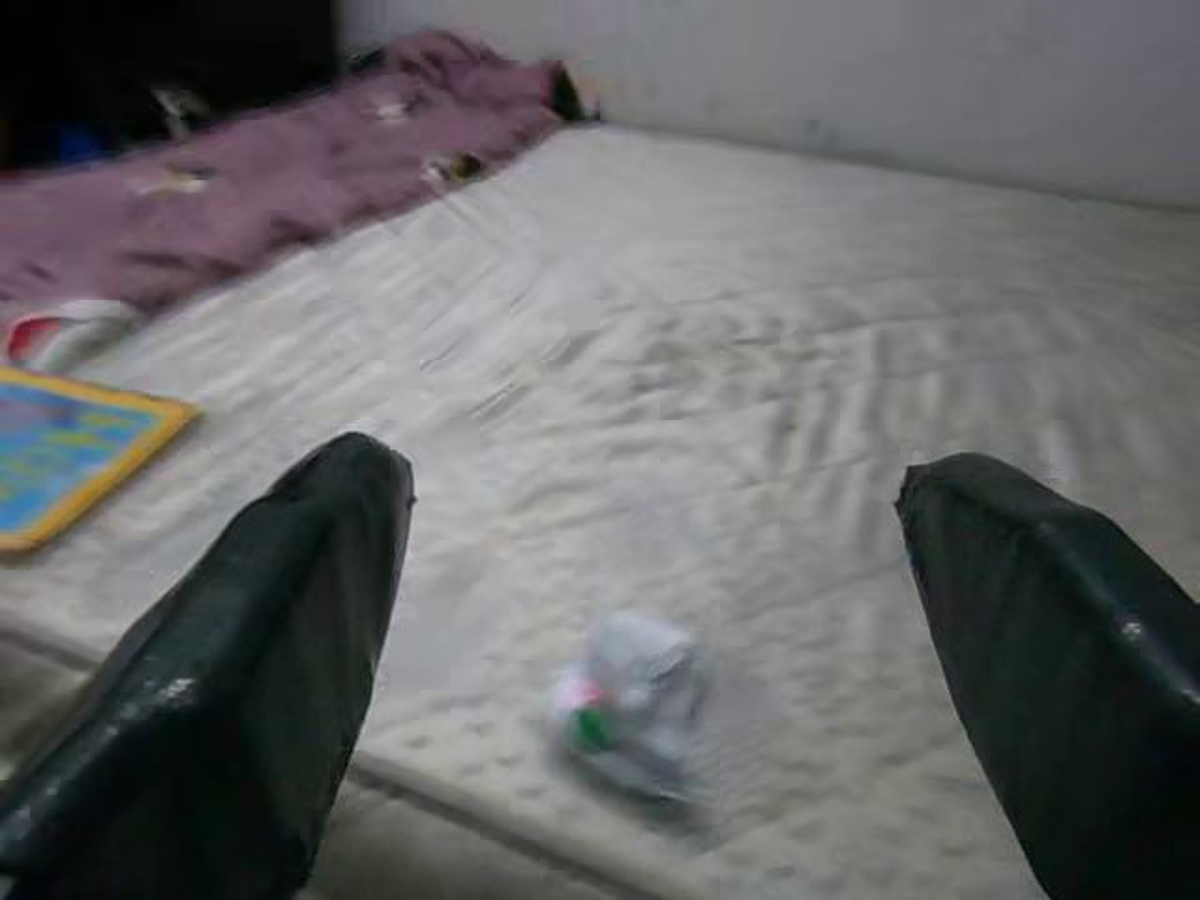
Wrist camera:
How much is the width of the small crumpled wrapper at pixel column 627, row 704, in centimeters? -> The small crumpled wrapper at pixel column 627, row 704 is approximately 6.6 centimeters in width.
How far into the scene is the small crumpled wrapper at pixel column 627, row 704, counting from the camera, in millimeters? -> From the lens, the small crumpled wrapper at pixel column 627, row 704 is about 349 millimeters away.
